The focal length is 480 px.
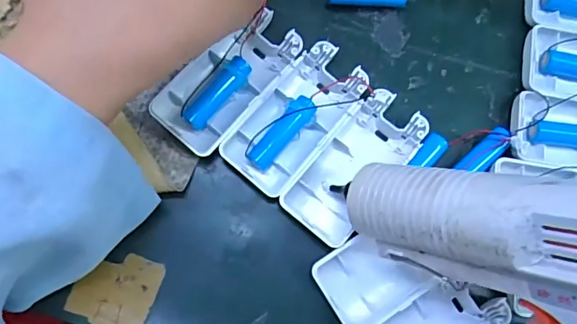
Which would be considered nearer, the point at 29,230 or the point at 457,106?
the point at 29,230

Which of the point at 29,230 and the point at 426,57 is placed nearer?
the point at 29,230

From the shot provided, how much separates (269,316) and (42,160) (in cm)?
15.0

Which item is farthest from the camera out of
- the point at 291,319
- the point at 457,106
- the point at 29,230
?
the point at 457,106

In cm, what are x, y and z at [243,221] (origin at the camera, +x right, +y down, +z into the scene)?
(-2.6, 3.4, 27.9)

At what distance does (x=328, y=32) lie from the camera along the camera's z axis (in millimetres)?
303

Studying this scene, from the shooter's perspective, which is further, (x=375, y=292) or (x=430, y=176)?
(x=375, y=292)

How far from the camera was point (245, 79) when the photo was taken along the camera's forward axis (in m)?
0.284

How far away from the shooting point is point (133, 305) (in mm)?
264

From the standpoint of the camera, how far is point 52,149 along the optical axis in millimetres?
182

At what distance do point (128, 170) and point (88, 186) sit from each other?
0.025 meters

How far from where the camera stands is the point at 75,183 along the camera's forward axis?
0.623 ft

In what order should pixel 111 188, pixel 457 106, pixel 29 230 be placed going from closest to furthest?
pixel 29 230, pixel 111 188, pixel 457 106

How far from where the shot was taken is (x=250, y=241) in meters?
0.277

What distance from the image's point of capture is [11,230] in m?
0.179

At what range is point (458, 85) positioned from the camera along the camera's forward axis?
0.304 metres

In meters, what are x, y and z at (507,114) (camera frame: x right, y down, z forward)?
(0.137, -0.030, 0.301)

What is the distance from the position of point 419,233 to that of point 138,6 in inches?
5.89

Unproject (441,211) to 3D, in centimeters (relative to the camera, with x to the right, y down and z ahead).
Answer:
(6.4, 2.1, 20.1)

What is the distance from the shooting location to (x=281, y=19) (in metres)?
0.302

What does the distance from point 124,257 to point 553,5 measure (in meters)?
0.305

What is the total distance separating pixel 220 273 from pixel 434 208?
5.09 inches

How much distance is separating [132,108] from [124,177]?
0.081 metres
